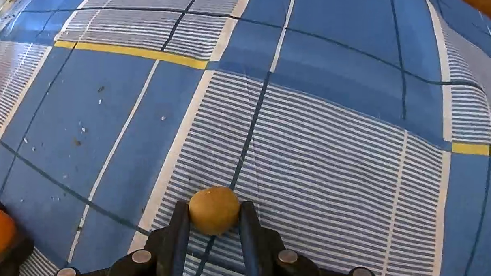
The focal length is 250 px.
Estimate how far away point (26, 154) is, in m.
0.158
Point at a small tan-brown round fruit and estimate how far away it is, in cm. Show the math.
Pixel: (214, 210)
Edge pixels: (189, 210), (239, 210)
Span in pixels = 239 - 189 = 50 px
Physical span ≈ 2.3 cm
Distance from the camera = focal length * physical span / span in pixels = 250 * 2.3 / 50 = 11.5 cm
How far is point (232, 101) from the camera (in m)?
0.146
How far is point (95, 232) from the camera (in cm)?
13.0
